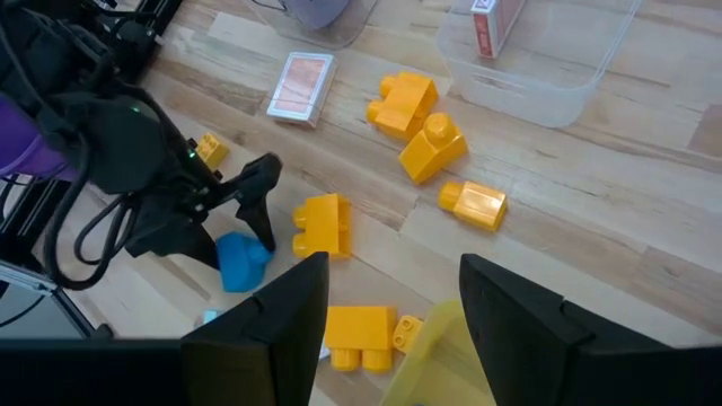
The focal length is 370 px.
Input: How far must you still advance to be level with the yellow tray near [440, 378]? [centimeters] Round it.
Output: 16cm.
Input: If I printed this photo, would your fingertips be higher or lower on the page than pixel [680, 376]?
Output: Higher.
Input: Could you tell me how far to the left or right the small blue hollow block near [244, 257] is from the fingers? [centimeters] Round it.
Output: 14cm to the left.
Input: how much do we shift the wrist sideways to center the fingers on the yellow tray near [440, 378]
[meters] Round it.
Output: 0.06m to the right.
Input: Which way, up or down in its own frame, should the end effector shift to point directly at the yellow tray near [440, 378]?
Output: Down.
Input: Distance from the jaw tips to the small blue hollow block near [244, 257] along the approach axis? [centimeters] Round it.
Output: 26cm.
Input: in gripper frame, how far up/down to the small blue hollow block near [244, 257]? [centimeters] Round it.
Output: 14cm down.
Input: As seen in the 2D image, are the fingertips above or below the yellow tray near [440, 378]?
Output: Above.
